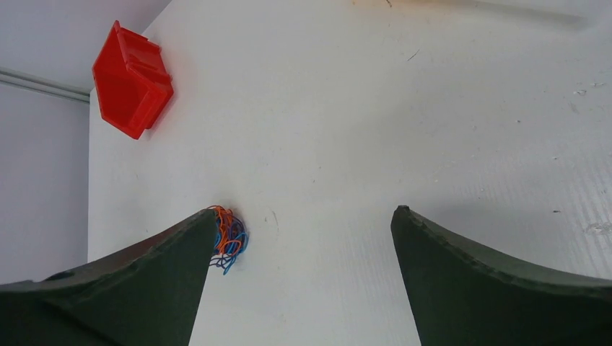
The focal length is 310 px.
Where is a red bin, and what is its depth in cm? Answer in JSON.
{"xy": [120, 88], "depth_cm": 62.2}
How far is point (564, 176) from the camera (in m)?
0.217
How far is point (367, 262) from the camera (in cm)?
30.0
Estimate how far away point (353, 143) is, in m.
0.325
